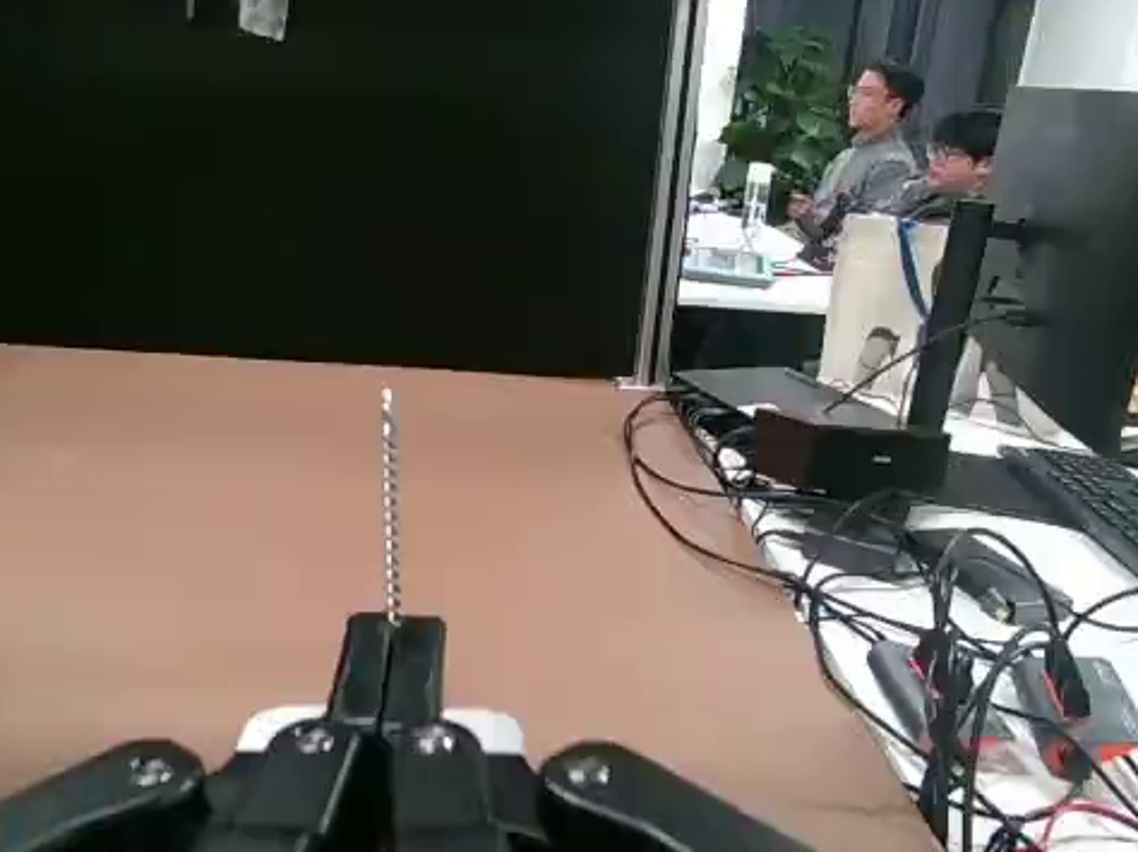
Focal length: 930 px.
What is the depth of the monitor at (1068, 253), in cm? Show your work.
Actual size: about 30.5 cm
Endpoints: (1029, 395), (1113, 92)
Size in pixels = sqrt((1113 - 1029)^2 + (395 - 92)^2) = 314 px
Distance = focal length * actual size / size in pixels = 930 * 30.5 / 314 = 90.3 cm
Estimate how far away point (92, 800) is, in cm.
9.7
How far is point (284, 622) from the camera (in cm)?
73.2
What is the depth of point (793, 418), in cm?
97.4
